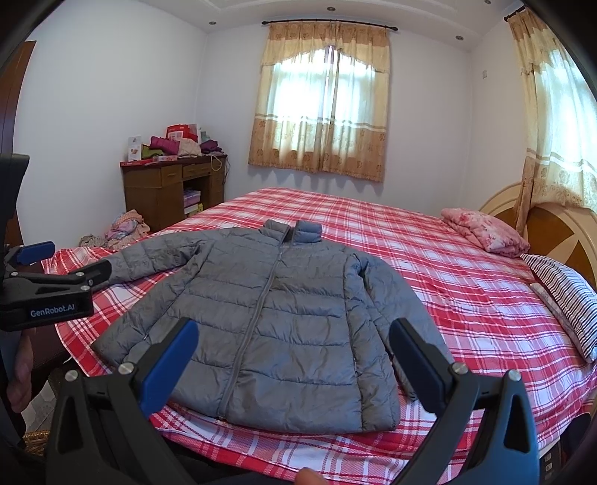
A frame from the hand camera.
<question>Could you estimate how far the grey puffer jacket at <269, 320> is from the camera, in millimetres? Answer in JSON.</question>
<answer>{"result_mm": 369}</answer>
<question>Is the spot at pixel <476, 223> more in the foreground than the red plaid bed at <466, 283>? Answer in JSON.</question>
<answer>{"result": false}</answer>
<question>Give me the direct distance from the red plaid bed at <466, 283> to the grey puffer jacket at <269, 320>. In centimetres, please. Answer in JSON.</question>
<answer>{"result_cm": 62.6}</answer>
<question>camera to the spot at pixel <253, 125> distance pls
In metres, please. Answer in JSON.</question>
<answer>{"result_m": 2.205}</answer>
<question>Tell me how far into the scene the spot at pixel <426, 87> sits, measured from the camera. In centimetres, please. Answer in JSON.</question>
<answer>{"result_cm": 158.8}</answer>
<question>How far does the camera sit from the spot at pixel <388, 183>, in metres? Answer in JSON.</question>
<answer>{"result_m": 2.137}</answer>
